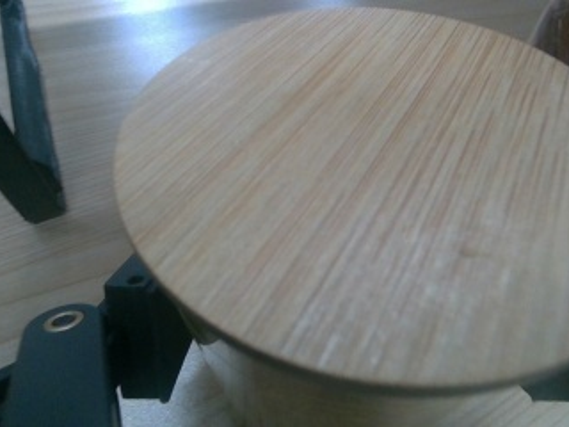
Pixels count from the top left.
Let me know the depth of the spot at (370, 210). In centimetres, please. 6.0 centimetres.
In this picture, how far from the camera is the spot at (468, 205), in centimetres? 6.0 centimetres.
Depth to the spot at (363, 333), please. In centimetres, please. 4.8 centimetres.
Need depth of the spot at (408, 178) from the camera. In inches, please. 2.5 inches.
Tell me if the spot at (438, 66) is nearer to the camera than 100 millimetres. Yes.
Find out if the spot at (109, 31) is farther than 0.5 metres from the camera No.
